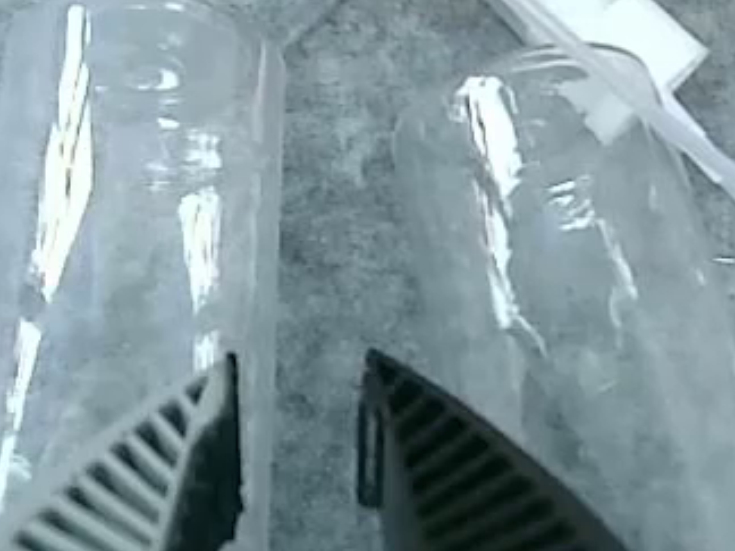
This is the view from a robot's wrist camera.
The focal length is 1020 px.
Range to point x=711, y=212? Reply in plain English. -> Maybe 195 mm.
Can you estimate how far point x=686, y=345 is from point x=155, y=116? Reply in plain English. -> I'd say 103 mm.
Give me the range from the camera to point x=683, y=221. Reply in plain English. -> It's about 193 mm away.
How far off is point x=686, y=345 from whoever took this picture? Reply in plain English. -> It's 186 mm away.
What is the distance between point x=17, y=366 and point x=711, y=212, measured point to point? Reply in plain English. -> Close to 128 mm.
camera to point x=155, y=116 distance pls
Reply in plain English. -> About 178 mm from the camera.
Point x=89, y=75 — depth? Reply in plain English. -> I'd estimate 179 mm.
